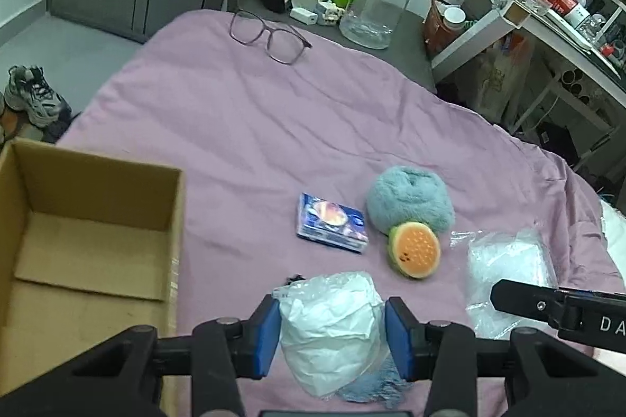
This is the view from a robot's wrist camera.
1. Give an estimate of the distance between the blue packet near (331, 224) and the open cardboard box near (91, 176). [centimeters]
about 23.3 centimeters
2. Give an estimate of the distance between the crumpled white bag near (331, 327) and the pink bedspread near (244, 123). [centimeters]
about 37.6 centimeters
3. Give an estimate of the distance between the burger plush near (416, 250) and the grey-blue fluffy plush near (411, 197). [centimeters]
about 5.5 centimeters
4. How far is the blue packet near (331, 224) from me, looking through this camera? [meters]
about 0.399 meters
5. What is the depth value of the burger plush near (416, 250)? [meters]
about 0.394 meters
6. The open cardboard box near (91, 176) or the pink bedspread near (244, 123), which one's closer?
the open cardboard box
